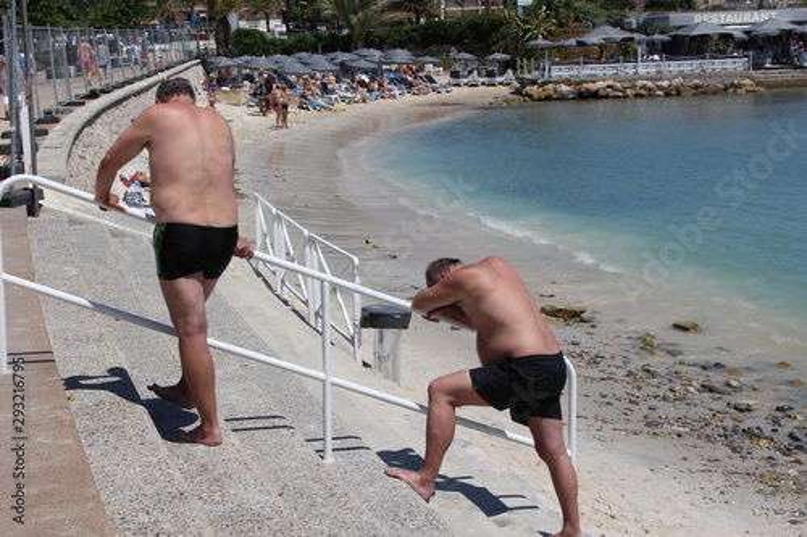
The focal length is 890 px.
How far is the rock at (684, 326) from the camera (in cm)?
1070.3
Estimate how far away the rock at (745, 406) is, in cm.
819.5
